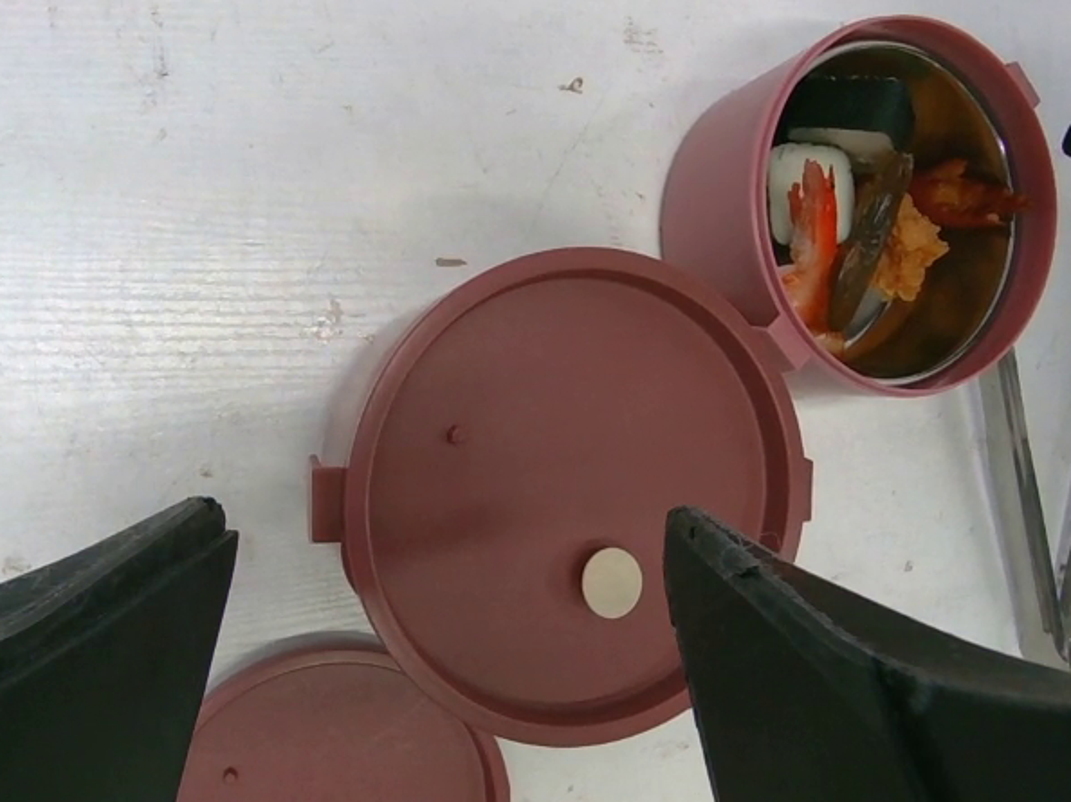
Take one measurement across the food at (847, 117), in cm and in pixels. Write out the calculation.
Real size ≈ 2.8 cm
Opposite edges: (847, 151), (849, 78)
Apparent size = √((849 - 847)² + (151 - 78)²) = 73 px
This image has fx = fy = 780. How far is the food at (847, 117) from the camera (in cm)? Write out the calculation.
Distance = focal length · real size / apparent size = 780 · 2.8 / 73 = 29.9 cm
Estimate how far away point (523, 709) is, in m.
0.230
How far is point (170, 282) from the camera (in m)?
0.282
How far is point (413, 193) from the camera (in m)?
0.306
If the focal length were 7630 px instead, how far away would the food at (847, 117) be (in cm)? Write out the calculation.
Distance = focal length · real size / apparent size = 7630 · 2.8 / 73 = 292.7 cm
